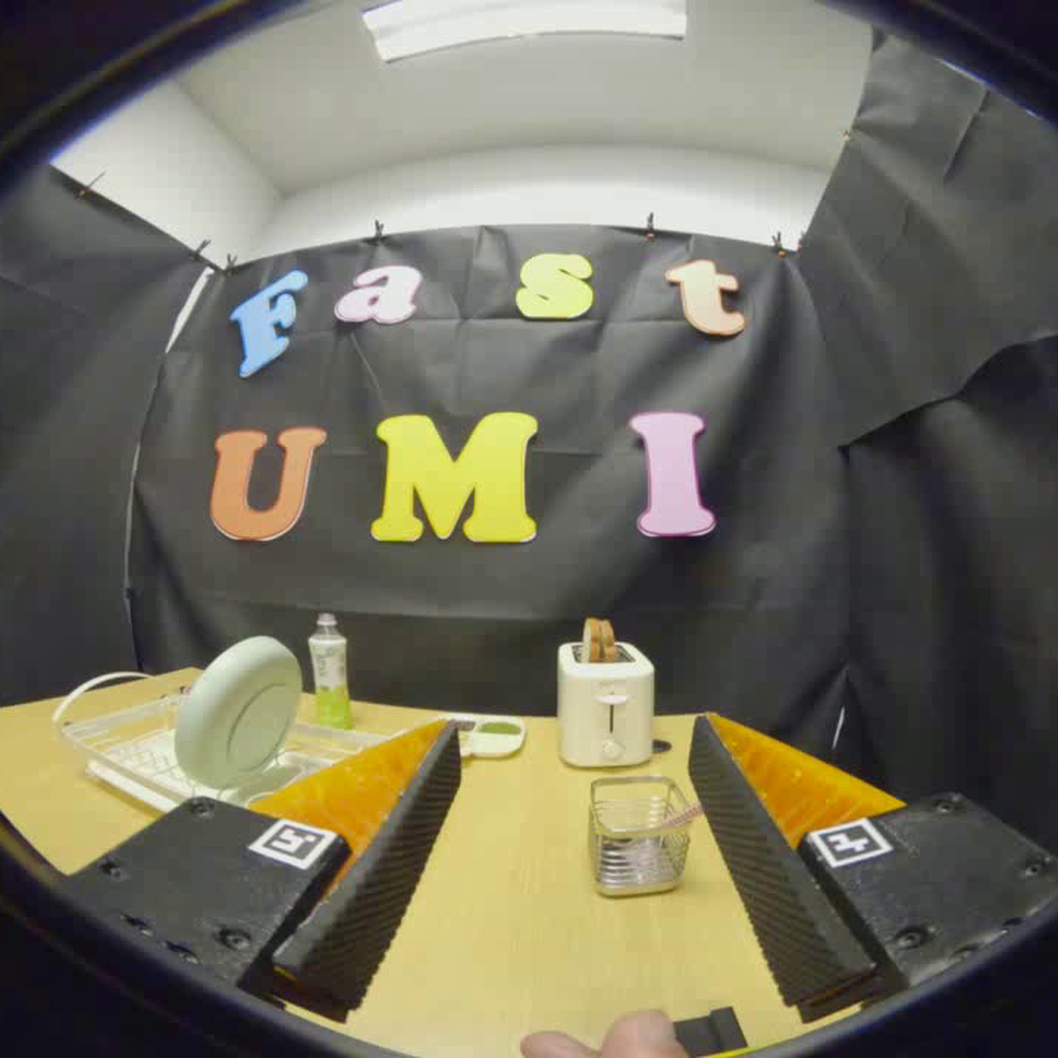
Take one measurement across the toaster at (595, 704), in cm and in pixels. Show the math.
True span ≈ 12.3 cm
Opposite edges: (557, 704), (653, 704)
Apparent span = 653 - 557 = 96 px
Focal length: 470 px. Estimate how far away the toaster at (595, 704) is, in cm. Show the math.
Distance = focal length · true span / apparent span = 470 · 12.3 / 96 = 60.2 cm
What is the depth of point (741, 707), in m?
0.90
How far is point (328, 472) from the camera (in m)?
0.90
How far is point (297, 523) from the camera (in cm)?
88.4
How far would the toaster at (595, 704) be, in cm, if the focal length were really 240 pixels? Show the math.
Distance = focal length · true span / apparent span = 240 · 12.3 / 96 = 30.8 cm
